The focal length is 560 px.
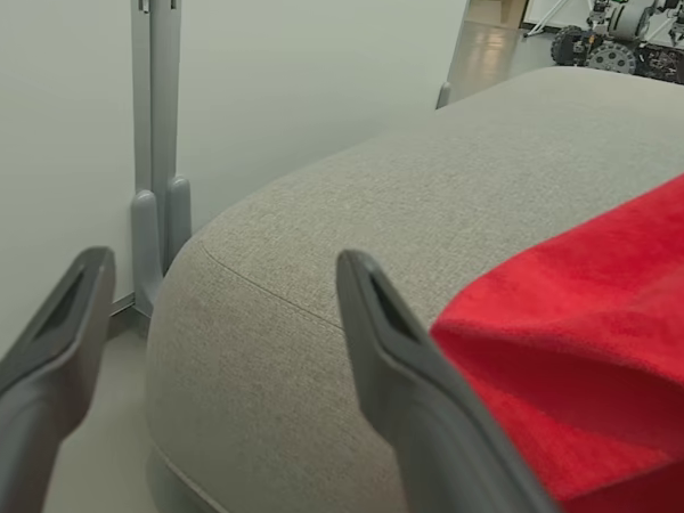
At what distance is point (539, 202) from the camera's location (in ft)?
1.676

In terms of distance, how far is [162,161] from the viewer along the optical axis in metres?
0.710

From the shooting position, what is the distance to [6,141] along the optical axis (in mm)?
501

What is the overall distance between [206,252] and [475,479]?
1.296 feet

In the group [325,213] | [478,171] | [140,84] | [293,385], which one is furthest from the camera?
[140,84]

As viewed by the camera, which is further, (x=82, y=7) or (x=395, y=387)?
(x=82, y=7)

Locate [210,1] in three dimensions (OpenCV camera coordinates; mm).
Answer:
(-162, -326, 677)

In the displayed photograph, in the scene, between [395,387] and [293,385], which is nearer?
[395,387]

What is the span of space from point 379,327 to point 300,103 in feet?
2.962

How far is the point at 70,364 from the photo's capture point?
0.242 ft

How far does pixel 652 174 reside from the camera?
600 millimetres

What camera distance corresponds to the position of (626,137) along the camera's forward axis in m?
0.697

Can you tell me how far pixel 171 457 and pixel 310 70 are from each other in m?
0.673

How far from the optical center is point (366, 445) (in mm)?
362

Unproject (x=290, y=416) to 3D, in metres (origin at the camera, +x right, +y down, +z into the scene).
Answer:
(-0.035, 0.109, 0.387)

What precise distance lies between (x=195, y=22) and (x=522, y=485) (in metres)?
0.708

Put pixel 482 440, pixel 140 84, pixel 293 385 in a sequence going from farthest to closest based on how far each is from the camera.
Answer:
pixel 140 84
pixel 293 385
pixel 482 440

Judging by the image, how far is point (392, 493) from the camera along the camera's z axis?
35.6cm

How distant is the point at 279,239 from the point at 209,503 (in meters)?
0.245

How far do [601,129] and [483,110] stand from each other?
13.1 centimetres

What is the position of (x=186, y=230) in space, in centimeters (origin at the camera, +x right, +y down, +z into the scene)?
(-22.3, -3.9, 78.8)

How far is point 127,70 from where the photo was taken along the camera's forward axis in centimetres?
60.4

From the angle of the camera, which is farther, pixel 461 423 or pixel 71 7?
pixel 71 7
